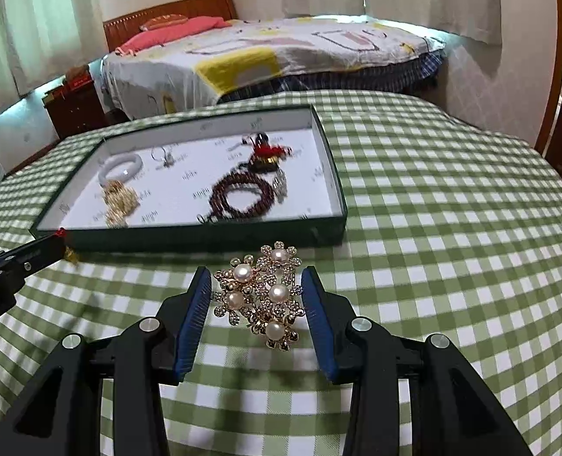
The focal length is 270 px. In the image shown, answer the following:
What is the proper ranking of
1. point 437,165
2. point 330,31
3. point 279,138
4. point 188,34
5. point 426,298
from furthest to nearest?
point 188,34
point 330,31
point 279,138
point 437,165
point 426,298

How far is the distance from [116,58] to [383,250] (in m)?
2.137

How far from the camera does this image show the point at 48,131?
1625 millimetres

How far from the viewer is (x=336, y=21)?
4.414 feet

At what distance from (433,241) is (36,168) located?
0.712 m

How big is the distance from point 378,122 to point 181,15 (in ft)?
7.341

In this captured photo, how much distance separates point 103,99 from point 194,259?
98.97 inches

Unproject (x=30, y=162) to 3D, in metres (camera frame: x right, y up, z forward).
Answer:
(-2.282, 0.558, 1.595)

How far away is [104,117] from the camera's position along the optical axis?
170.6 centimetres

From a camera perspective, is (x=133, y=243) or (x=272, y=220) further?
(x=133, y=243)

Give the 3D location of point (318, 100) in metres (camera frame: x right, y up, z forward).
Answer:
(0.076, 0.240, 0.468)

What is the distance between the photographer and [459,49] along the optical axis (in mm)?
1016

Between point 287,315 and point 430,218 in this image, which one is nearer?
point 287,315

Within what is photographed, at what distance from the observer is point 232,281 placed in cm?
12.8

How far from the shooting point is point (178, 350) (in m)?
0.070

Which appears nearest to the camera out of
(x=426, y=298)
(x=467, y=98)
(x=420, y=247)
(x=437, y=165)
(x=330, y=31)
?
(x=426, y=298)

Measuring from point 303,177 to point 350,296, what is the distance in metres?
0.140

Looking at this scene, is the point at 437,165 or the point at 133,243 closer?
the point at 133,243

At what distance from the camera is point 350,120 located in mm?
351

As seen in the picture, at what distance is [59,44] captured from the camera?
1241 mm

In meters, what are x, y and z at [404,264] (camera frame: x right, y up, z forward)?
(0.097, -0.030, 0.195)

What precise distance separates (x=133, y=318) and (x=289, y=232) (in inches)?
5.39

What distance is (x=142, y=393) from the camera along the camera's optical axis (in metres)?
0.050
